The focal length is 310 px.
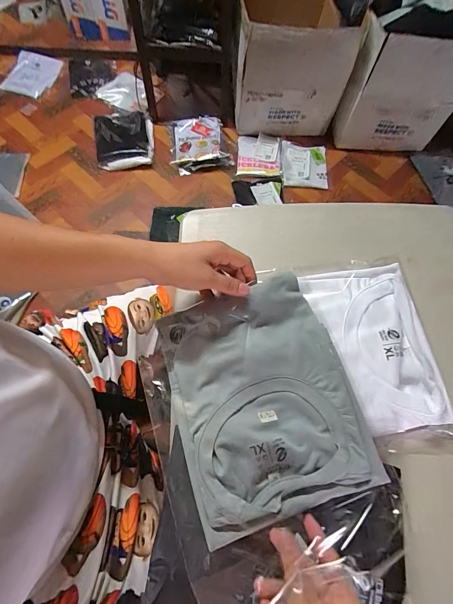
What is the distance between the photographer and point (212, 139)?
1428 millimetres

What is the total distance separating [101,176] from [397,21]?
1348mm

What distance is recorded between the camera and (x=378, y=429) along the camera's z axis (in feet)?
1.218

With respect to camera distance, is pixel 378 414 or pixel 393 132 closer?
pixel 378 414

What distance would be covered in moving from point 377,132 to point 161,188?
3.229ft

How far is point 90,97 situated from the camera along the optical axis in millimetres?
1640

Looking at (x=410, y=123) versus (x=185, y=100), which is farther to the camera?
(x=185, y=100)

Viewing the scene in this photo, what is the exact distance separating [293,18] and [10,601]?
7.296 ft

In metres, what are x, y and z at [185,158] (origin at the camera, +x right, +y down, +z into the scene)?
(-0.184, -0.636, 1.398)

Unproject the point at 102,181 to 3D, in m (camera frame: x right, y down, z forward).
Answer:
(-0.576, -0.558, 1.458)

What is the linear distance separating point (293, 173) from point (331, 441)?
1.316m

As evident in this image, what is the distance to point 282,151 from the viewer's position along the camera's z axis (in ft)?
4.676

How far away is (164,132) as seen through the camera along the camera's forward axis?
60.03 inches

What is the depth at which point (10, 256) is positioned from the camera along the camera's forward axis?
0.315 m

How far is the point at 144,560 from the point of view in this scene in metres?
0.428

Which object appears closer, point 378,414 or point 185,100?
point 378,414

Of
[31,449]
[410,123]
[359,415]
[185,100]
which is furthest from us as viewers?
[185,100]

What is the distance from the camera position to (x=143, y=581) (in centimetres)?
41.9

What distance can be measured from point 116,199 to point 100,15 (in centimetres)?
117.7

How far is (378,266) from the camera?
45.3cm

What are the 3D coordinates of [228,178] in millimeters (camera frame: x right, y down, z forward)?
(9, -554, 1410)

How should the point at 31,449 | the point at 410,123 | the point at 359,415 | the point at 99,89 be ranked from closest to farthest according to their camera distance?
the point at 31,449, the point at 359,415, the point at 410,123, the point at 99,89

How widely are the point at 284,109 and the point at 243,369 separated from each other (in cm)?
136.9
